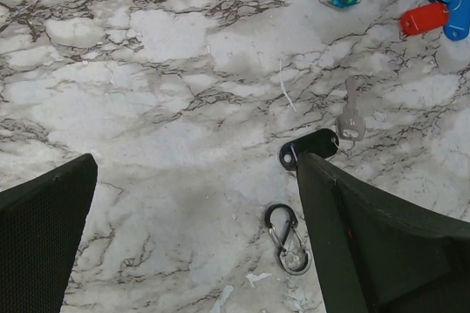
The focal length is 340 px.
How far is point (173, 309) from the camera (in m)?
0.224
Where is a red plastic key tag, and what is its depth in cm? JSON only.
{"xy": [420, 20], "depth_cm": 29.0}
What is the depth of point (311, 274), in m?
0.243
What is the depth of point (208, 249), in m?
0.234
